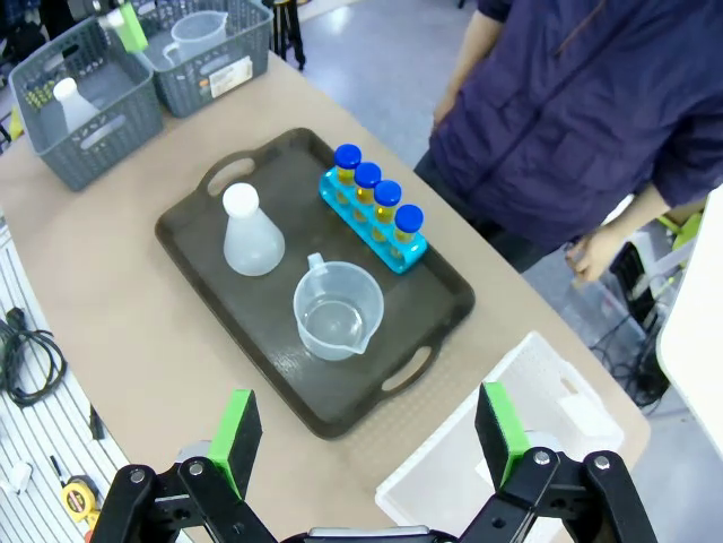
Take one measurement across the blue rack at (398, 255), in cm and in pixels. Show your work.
True size: about 17.4 cm
Opposite edges: (327, 172), (416, 262)
Size in pixels = sqrt((416 - 327)^2 + (262 - 172)^2) = 127 px
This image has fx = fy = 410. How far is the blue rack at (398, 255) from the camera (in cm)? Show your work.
Distance from the camera = focal length * true size / size in pixels = 410 * 17.4 / 127 = 56.2 cm
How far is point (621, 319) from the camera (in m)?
1.580
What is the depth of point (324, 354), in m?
0.462
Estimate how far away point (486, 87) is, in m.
0.594
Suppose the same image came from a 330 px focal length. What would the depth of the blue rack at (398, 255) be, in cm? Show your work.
Distance from the camera = focal length * true size / size in pixels = 330 * 17.4 / 127 = 45.2 cm
